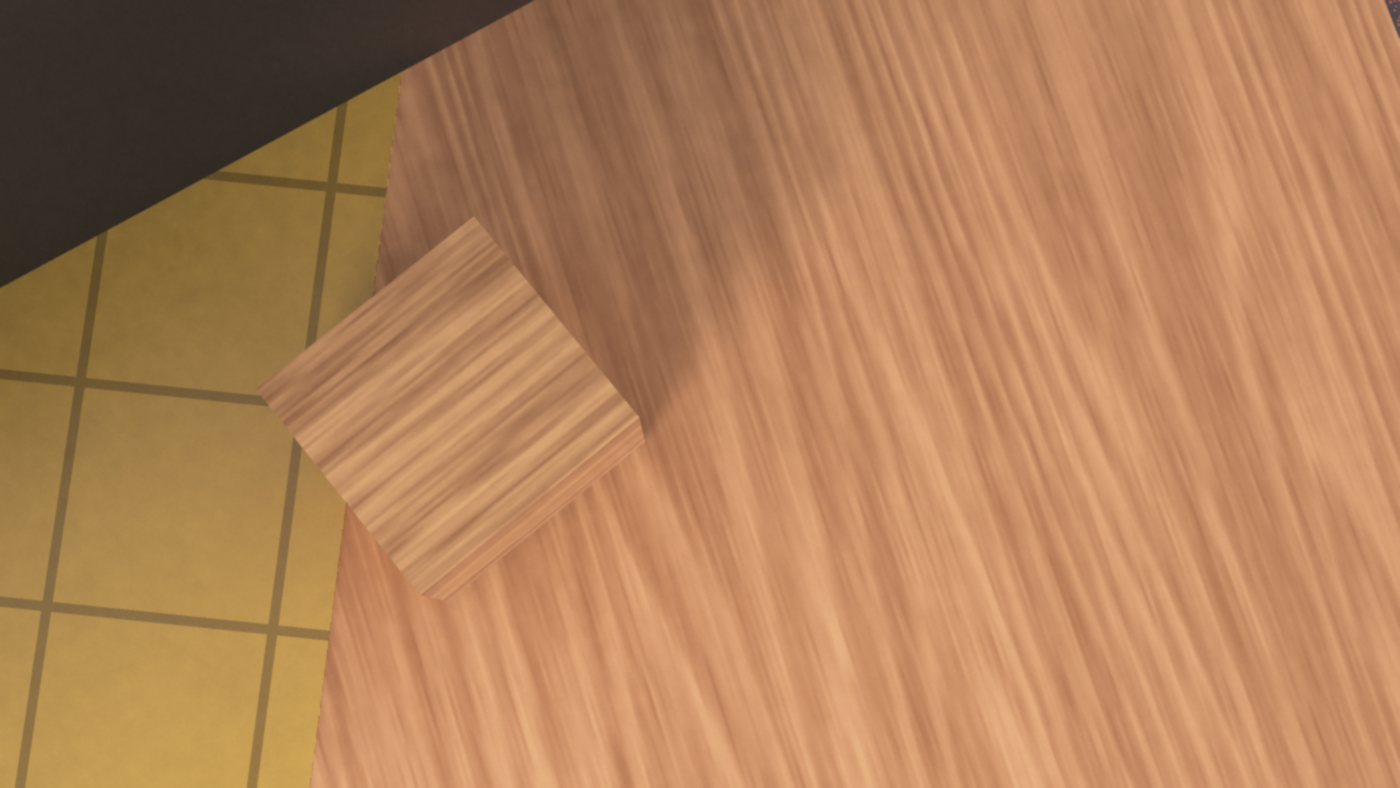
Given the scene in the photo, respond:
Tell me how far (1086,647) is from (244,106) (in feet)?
0.628

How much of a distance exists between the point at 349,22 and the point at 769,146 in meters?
0.087

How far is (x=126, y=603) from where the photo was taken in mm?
367

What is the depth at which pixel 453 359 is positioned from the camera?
1.099ft

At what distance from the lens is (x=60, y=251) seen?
375 millimetres

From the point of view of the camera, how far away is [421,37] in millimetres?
371

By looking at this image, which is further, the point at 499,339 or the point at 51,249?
the point at 51,249

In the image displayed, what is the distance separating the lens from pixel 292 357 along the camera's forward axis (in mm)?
374

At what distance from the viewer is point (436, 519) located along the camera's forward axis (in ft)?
1.086

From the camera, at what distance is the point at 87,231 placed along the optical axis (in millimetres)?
372

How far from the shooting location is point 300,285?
0.376 metres

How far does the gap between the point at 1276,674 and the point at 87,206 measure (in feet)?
0.807

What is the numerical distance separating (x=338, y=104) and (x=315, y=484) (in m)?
0.077

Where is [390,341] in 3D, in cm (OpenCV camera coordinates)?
(-5.5, -0.9, 33.5)

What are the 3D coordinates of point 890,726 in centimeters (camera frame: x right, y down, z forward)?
(3.7, 6.4, 36.5)

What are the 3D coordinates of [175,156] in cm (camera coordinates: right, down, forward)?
(-10.0, -4.5, 36.1)

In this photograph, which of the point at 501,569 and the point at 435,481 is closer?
the point at 435,481

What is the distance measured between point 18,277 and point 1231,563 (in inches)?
9.68

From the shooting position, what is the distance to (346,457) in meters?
0.332

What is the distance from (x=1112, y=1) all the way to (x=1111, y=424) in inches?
3.42

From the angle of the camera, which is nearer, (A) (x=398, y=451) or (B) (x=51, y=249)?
(A) (x=398, y=451)
